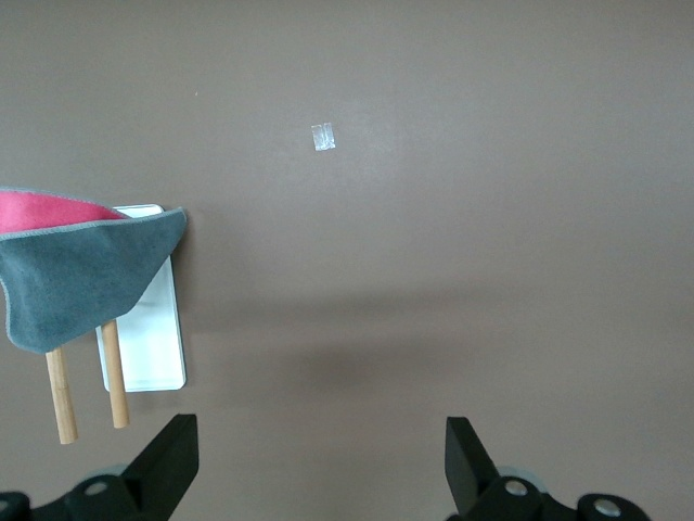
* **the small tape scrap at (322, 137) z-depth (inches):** 20.0
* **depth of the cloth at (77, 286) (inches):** 15.3
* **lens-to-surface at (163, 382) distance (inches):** 21.7
